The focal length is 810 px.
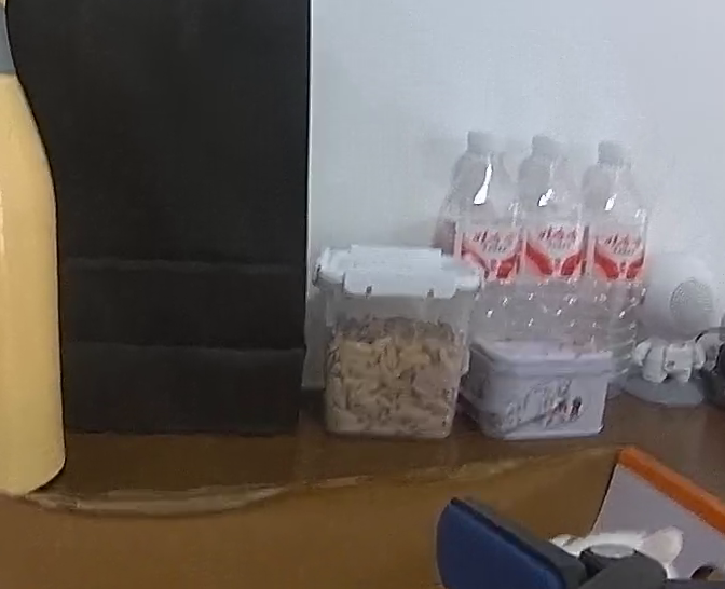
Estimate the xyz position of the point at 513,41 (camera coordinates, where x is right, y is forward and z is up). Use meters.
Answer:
(0.140, 0.686, 0.221)

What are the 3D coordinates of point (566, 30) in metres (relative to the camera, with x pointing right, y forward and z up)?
(0.194, 0.694, 0.236)

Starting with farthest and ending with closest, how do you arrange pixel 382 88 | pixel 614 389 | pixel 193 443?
pixel 614 389 → pixel 382 88 → pixel 193 443

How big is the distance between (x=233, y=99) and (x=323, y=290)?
16.0 centimetres

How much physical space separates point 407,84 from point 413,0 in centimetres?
7.4

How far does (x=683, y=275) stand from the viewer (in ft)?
2.30

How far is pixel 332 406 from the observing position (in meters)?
0.59

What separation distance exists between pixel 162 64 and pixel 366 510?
13.55 inches

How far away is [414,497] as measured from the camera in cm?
35.8

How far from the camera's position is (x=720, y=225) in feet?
2.51

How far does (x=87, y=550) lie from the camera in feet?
1.02

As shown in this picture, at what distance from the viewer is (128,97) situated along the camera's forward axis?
0.53m

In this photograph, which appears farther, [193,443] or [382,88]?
[382,88]

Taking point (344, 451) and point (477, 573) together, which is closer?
point (477, 573)

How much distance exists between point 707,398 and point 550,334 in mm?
196

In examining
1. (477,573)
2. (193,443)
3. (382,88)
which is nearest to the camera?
(477,573)

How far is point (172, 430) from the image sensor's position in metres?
0.57

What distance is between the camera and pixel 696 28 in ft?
2.36

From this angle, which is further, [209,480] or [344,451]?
[344,451]

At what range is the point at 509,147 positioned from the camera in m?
0.70

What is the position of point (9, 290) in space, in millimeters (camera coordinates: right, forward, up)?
(-196, 420, 3)

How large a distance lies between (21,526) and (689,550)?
29.4 cm

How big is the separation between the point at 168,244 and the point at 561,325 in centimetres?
33.7
